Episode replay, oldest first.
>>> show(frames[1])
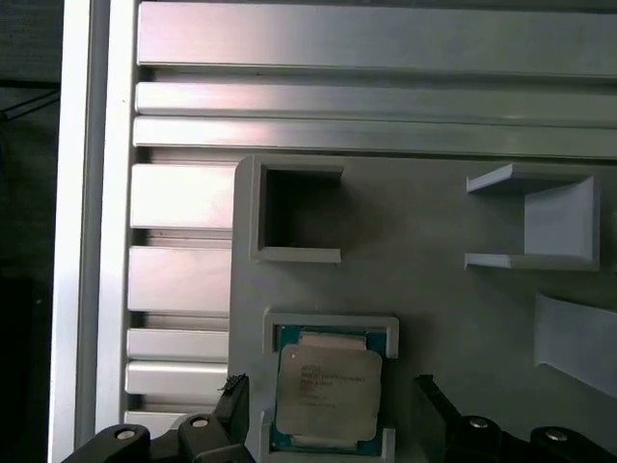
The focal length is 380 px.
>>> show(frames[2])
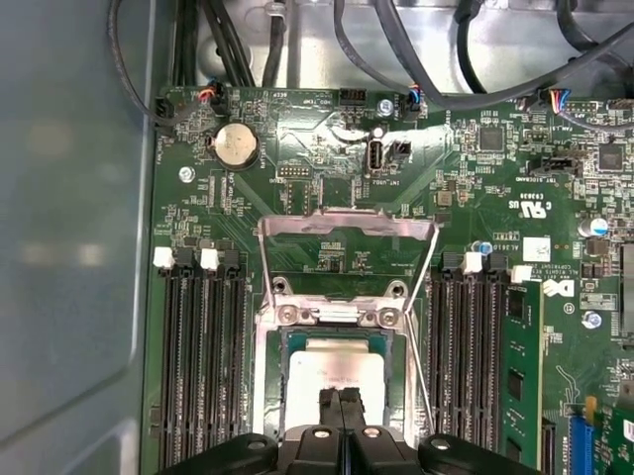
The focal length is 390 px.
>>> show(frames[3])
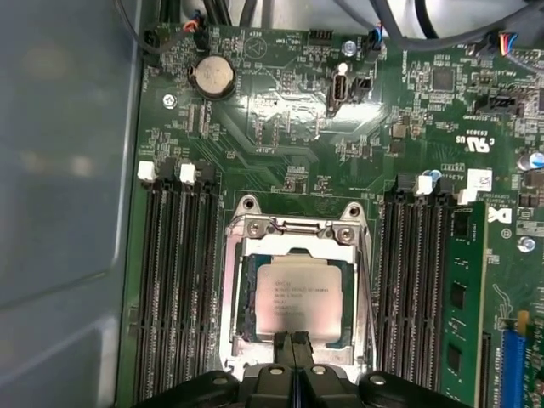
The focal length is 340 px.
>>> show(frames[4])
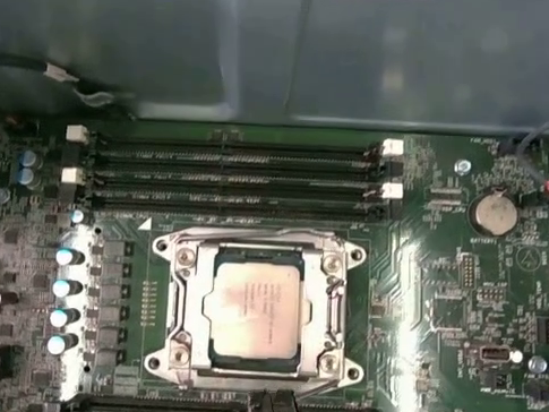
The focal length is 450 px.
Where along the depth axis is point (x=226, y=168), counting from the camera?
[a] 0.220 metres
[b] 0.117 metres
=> a
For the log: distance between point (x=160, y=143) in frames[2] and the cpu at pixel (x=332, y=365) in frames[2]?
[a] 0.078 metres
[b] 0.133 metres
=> b
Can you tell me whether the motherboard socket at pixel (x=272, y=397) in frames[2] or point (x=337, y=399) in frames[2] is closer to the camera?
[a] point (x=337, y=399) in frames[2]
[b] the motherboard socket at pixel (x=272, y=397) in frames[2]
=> a
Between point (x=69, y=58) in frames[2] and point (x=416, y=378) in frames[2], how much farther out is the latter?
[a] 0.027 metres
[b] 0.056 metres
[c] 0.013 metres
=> b
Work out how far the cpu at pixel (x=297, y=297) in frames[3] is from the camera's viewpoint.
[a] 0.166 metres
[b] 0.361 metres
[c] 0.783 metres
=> a
